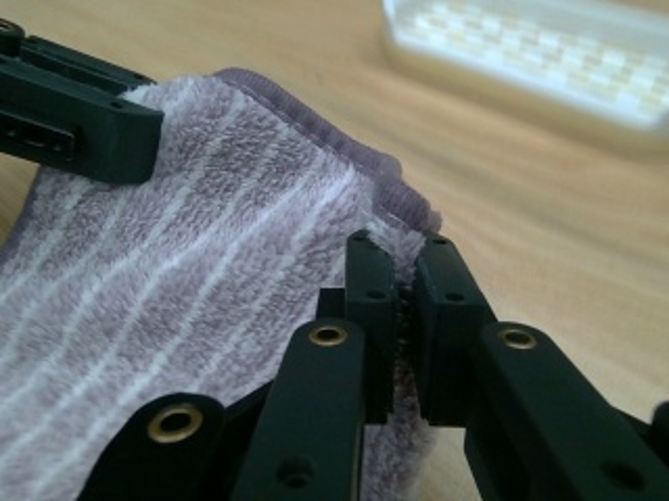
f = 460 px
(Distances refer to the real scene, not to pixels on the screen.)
the point at (5, 266)–the point at (289, 289) distance ... 105 millimetres.
which farther the point at (5, 266) vs the point at (224, 268) ... The point at (5, 266).
farther item, the point at (47, 299) vs the point at (431, 197) ... The point at (431, 197).
camera-nearest of the point at (74, 307) and the point at (289, 289) ... The point at (289, 289).
lens-to-point at (44, 447) distance ... 116 millimetres.
point-to-point distance the point at (431, 197)–the point at (224, 268) ... 104 millimetres.
